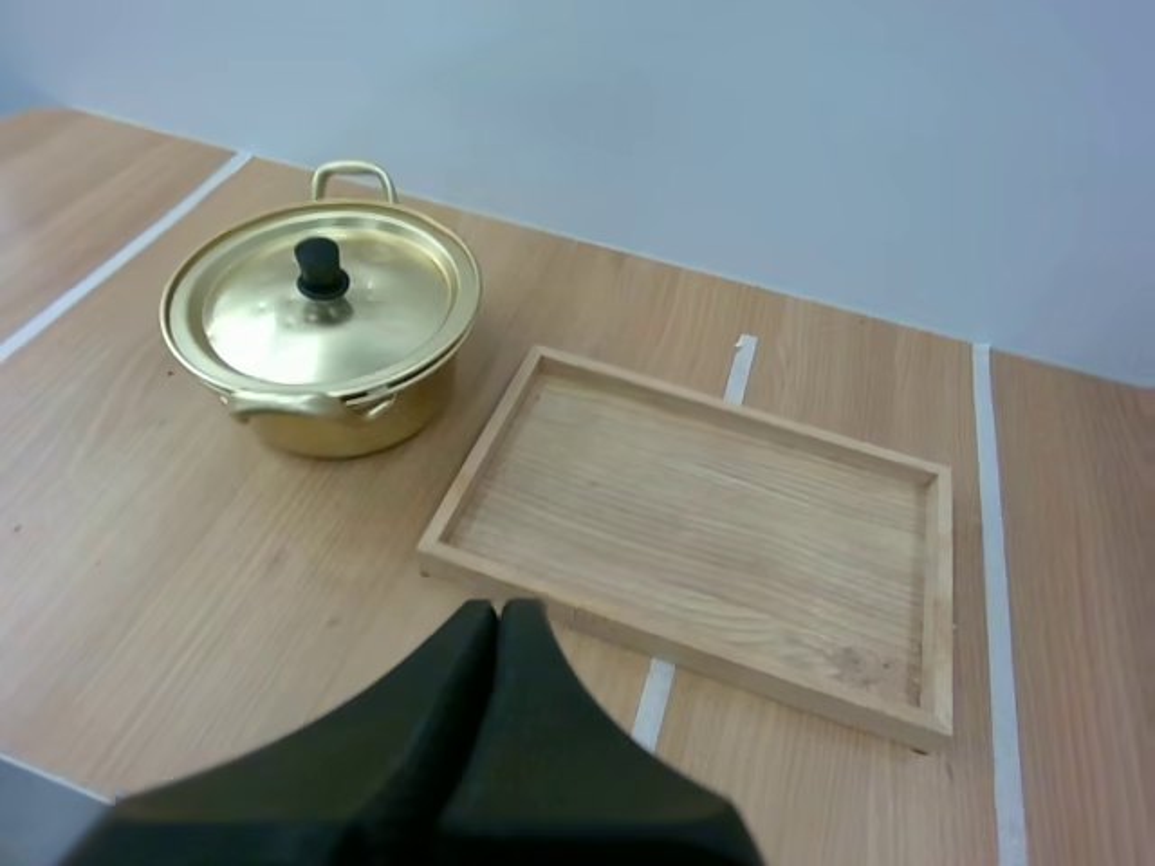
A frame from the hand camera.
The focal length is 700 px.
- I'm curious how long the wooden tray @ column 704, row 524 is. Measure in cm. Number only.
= 26.0
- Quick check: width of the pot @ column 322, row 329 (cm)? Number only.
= 16.5
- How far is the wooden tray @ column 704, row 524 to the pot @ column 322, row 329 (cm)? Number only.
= 22.9
